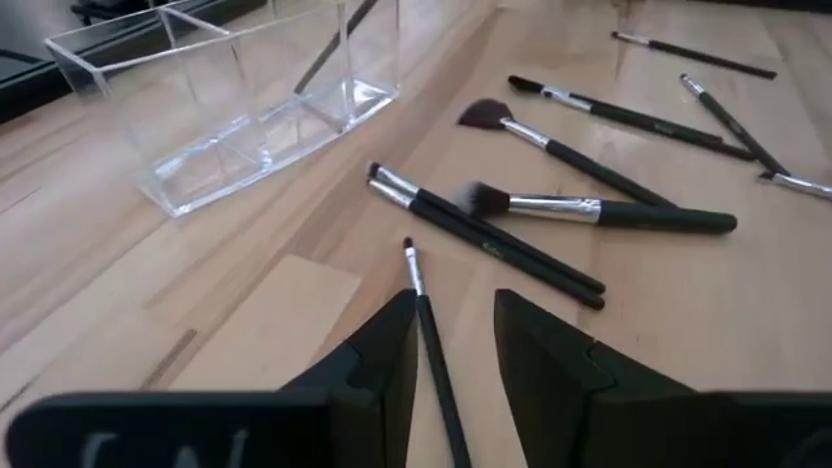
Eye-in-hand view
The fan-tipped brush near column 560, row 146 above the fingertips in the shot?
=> Yes.
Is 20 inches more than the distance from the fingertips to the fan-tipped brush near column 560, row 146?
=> yes
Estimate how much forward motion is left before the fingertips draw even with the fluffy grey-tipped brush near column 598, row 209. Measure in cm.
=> 10.8 centimetres along the approach axis.
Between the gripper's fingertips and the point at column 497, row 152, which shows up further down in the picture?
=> The gripper's fingertips are further down in the picture.
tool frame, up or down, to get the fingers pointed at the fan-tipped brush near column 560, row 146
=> The gripper should go up.
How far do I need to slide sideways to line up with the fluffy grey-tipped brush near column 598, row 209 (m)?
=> My estimate is 0.080 metres to the right.
